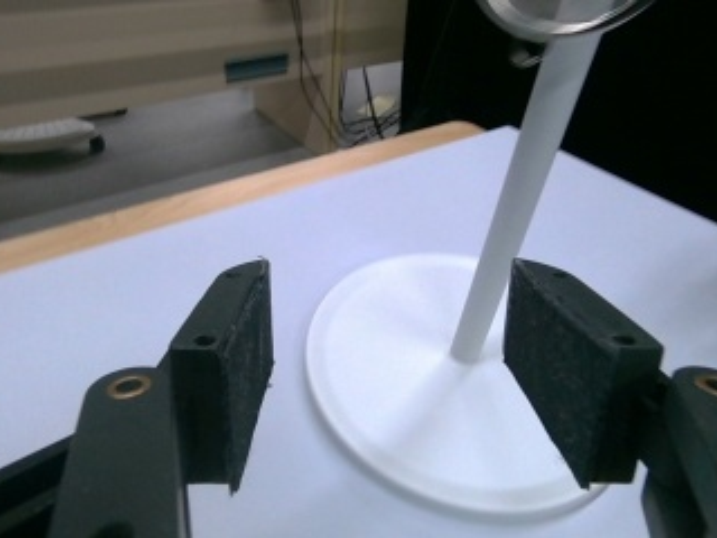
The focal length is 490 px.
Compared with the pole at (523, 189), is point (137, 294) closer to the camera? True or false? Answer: False.
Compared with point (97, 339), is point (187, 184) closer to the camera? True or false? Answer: False.
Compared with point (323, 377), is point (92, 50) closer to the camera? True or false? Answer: False.
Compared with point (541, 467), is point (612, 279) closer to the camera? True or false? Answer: False.
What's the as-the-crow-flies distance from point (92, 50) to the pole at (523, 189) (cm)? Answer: 125.7 cm.
